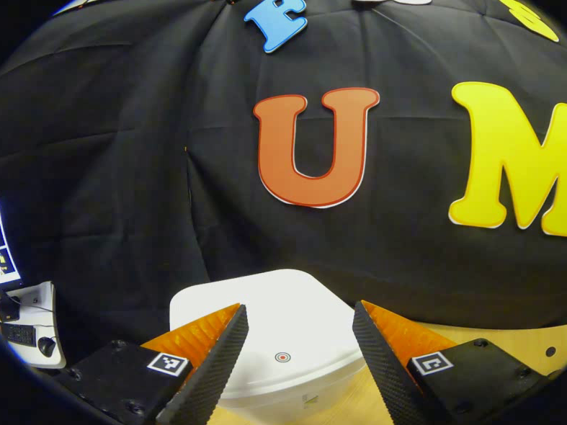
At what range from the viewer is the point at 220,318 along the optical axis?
0.123 m

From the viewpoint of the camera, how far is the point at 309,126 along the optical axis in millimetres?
463

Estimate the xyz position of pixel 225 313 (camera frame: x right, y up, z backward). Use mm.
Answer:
(-38, -72, -131)

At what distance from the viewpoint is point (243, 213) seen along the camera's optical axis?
61.2 cm

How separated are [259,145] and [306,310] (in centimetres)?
45.0

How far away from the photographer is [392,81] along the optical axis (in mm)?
342

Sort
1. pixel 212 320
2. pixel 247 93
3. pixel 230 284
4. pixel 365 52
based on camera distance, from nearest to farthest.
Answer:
pixel 212 320
pixel 230 284
pixel 365 52
pixel 247 93

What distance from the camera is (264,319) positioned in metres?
0.213

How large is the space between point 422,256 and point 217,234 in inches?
23.02

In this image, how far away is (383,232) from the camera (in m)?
0.410

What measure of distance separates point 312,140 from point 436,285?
1.413 feet

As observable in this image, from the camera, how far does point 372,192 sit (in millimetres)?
410

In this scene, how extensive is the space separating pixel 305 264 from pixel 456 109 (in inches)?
19.52

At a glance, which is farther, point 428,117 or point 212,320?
point 428,117

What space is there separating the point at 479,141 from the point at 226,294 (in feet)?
1.523

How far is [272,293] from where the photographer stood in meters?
0.260

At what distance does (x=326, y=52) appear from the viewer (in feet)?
1.347

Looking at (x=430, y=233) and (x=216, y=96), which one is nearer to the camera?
(x=430, y=233)

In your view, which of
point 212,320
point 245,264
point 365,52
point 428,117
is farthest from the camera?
point 245,264

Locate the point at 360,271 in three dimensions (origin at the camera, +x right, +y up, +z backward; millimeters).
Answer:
(161, -143, -453)

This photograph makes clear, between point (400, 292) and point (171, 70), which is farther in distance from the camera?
point (171, 70)

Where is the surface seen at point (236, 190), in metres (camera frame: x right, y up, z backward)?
(-0.125, 0.066, -0.604)

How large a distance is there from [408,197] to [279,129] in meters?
0.330
